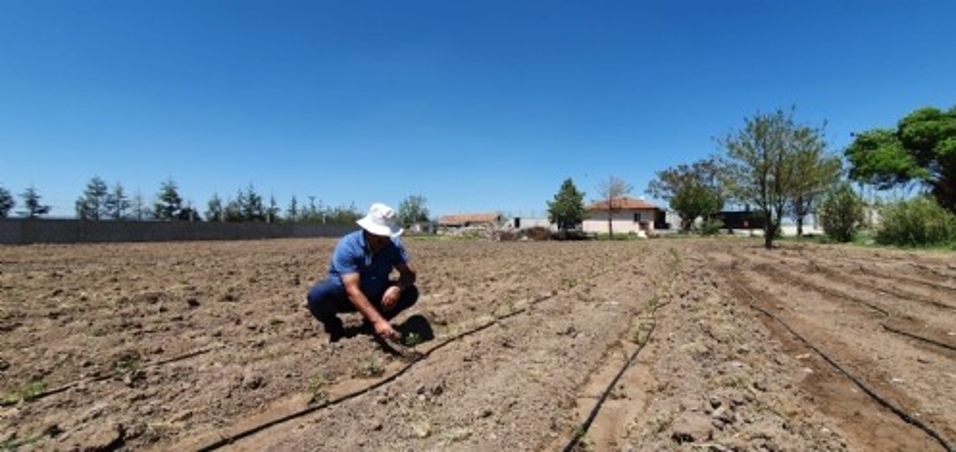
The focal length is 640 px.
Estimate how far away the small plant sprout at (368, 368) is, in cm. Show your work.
Edges: (356, 368), (385, 368)
Real size ≈ 21.5 cm
Size in pixels = 385 - 356 = 29 px
Distance = focal length * real size / size in pixels = 640 * 21.5 / 29 = 474.5 cm
